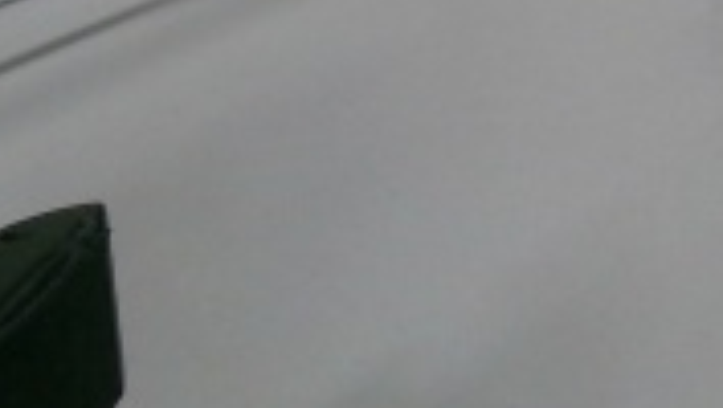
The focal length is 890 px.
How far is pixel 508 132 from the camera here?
182 millimetres

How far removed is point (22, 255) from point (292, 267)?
8.3 centimetres

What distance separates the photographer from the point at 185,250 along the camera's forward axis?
164 millimetres

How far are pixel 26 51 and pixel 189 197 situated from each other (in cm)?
5.5

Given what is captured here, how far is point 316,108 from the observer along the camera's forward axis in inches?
7.31

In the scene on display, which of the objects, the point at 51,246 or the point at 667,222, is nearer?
the point at 51,246

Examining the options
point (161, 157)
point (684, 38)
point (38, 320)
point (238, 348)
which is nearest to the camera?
point (38, 320)

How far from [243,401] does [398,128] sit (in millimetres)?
66

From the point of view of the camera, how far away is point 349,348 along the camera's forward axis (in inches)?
6.02

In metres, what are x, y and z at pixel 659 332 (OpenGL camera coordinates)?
(0.053, -0.023, -0.155)

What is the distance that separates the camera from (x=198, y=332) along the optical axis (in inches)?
6.08

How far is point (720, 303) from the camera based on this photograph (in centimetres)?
15.9

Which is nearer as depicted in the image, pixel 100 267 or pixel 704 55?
pixel 100 267

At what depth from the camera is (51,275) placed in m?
0.080

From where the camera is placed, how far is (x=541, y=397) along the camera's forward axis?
14.8 cm

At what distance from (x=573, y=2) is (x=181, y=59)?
3.59 inches

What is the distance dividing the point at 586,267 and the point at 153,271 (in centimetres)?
7.9

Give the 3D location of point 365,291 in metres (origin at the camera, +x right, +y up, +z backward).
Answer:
(0.001, -0.016, -0.160)

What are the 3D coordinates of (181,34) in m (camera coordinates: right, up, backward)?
(-0.040, 0.038, -0.197)

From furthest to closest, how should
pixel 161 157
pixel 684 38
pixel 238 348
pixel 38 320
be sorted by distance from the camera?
pixel 684 38 > pixel 161 157 > pixel 238 348 > pixel 38 320

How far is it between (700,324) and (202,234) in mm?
92

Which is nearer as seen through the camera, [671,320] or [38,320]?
[38,320]

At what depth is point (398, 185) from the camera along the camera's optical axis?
0.571 ft
